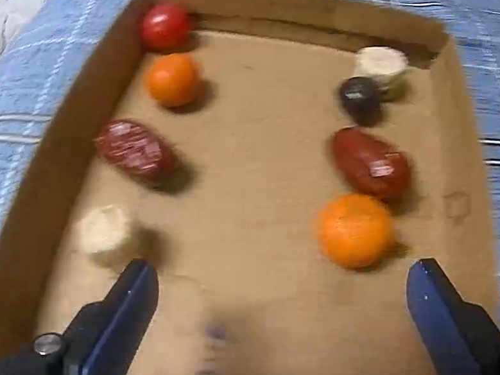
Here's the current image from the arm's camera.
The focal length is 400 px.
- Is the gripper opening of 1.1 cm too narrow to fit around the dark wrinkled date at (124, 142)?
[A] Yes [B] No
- [A] Yes
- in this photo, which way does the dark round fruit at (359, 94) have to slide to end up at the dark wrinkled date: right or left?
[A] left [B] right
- [A] left
